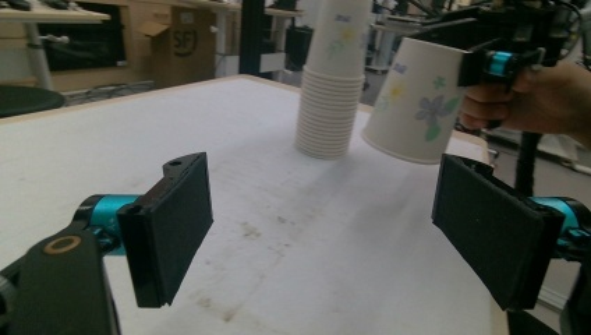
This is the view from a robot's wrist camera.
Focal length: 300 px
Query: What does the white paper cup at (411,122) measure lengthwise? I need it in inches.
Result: About 3.2 inches.
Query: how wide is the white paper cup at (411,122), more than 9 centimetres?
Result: No.
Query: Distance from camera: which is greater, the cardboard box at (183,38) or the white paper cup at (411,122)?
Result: The cardboard box.
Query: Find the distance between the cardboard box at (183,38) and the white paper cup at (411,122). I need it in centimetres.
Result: About 253.5 centimetres.
